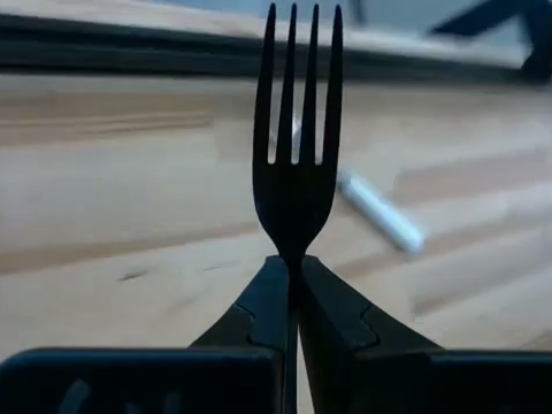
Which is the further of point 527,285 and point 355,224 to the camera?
point 527,285

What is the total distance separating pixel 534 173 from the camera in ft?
1.267

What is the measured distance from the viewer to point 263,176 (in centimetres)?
10.6

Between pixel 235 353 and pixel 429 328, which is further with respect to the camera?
pixel 429 328

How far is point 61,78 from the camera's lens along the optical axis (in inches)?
7.23

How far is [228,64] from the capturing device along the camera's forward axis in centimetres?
22.2

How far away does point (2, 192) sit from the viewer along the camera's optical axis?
6.60 inches

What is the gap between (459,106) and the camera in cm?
33.7

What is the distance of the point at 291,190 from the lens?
10.5cm

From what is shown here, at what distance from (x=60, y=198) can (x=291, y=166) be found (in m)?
0.134

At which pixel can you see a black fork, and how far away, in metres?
[293,200], 0.105 metres

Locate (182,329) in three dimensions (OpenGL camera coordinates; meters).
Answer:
(-0.052, -0.068, -0.202)

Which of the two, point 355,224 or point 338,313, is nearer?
point 338,313

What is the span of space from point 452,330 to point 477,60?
0.233 metres

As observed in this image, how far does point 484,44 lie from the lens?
0.354 metres

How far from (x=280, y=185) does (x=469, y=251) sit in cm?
28.1

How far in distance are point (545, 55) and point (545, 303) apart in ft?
0.782

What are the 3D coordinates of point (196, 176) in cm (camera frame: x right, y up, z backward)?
(-4.7, 1.8, -21.4)
